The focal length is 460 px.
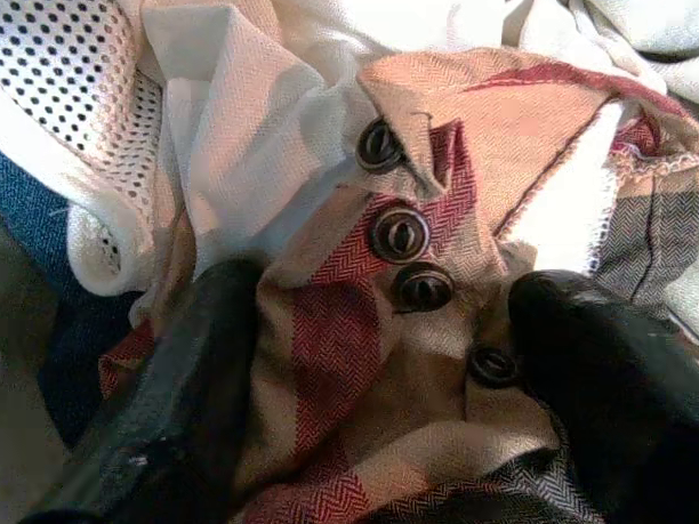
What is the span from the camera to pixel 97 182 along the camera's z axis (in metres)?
0.095

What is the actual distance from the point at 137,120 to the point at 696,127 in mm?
127

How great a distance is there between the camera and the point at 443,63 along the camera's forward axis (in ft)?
0.283

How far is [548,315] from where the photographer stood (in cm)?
8.4

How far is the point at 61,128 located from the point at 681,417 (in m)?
0.119

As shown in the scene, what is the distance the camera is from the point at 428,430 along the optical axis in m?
0.072

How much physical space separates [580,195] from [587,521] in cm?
7.0

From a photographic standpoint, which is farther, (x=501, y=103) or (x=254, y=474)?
(x=501, y=103)

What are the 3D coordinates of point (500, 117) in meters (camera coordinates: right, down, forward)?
(0.032, -0.031, 0.097)

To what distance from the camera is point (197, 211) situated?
9.5 centimetres

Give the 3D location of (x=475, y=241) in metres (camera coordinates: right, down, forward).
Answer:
(0.024, -0.004, 0.086)

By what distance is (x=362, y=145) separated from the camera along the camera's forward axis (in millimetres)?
79

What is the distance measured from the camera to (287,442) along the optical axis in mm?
76

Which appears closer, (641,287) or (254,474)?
(254,474)

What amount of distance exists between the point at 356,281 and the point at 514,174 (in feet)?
0.147

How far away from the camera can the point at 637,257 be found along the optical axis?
0.369 feet

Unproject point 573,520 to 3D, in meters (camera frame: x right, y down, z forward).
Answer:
(0.033, 0.038, 0.067)

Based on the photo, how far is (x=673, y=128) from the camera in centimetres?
10.5

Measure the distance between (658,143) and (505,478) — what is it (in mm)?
89

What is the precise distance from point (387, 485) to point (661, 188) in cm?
9.6

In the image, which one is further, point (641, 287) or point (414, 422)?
point (641, 287)
